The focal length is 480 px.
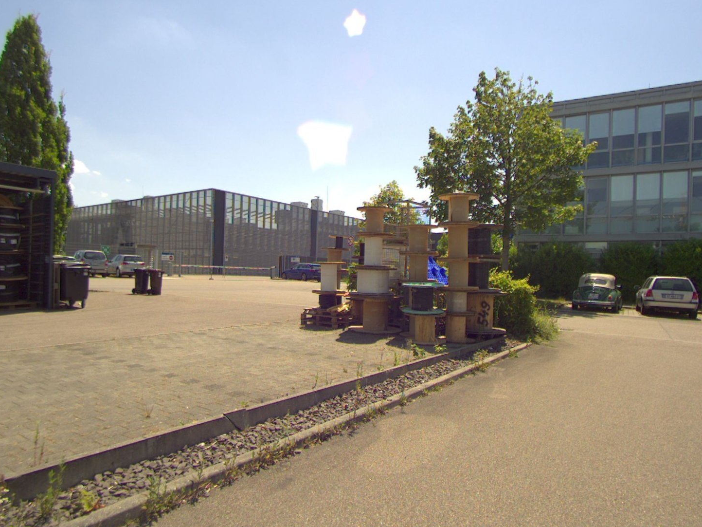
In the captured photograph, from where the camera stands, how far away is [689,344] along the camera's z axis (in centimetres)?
1058

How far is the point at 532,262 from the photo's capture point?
87.4 ft

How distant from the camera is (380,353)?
770 centimetres

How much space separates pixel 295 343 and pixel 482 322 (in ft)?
14.0

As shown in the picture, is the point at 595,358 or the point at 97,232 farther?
the point at 97,232

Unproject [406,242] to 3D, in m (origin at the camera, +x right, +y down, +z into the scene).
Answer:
(1.14, -0.40, 10.00)

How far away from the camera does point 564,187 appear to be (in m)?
22.8

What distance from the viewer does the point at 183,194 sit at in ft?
175

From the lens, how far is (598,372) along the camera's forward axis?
7440 millimetres

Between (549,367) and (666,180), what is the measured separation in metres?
24.7

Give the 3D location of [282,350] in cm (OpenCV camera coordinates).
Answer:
(-107, 130, 734)

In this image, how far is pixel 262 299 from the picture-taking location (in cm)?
1596

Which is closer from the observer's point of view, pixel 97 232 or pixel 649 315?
pixel 649 315

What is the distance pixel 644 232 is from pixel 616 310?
37.4 ft

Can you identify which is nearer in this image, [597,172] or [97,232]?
[597,172]

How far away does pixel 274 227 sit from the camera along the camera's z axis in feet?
196

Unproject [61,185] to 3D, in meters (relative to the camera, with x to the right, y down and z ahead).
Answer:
(-10.26, -2.64, 16.39)

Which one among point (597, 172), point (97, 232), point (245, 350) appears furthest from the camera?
point (97, 232)

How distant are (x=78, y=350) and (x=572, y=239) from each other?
29.5m

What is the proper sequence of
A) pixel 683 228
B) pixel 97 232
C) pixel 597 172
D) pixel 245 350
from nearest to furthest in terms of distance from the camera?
1. pixel 245 350
2. pixel 683 228
3. pixel 597 172
4. pixel 97 232

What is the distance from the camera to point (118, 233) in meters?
61.1

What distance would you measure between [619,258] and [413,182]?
36.1 feet

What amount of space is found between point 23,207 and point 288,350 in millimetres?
10470
